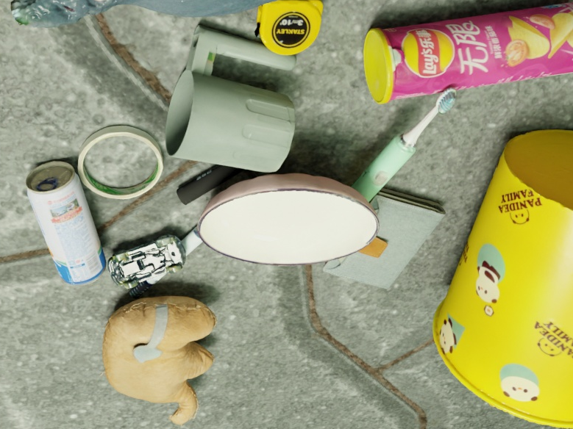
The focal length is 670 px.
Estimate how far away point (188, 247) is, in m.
0.776
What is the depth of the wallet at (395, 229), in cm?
80.5
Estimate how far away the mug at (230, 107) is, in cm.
63.8
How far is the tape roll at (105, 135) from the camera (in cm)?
69.2
